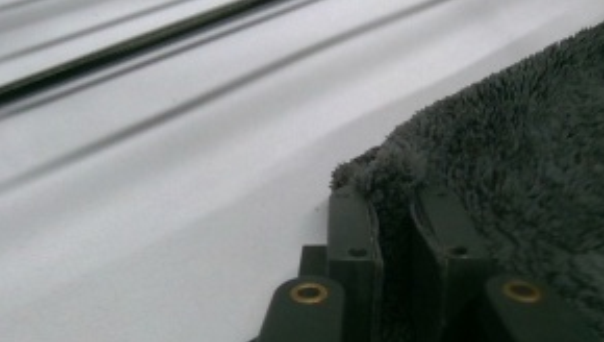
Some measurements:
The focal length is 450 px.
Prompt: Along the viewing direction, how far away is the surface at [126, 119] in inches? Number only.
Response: 5.2

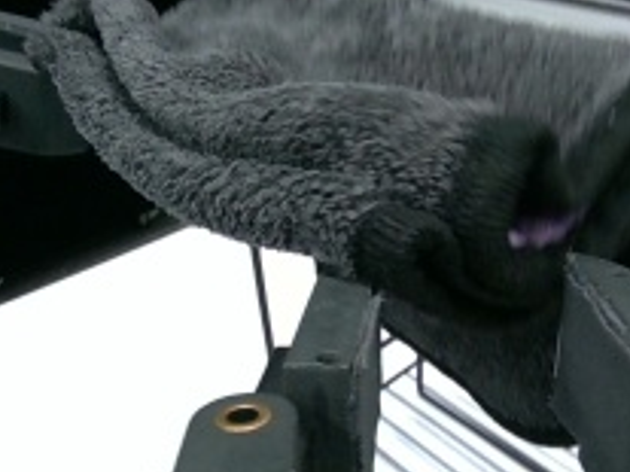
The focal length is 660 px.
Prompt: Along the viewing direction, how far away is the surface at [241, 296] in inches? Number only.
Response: 21.2

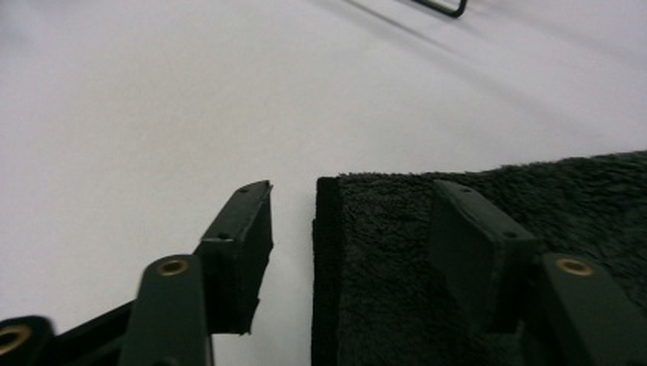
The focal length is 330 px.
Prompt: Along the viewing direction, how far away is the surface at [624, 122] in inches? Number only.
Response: 6.2

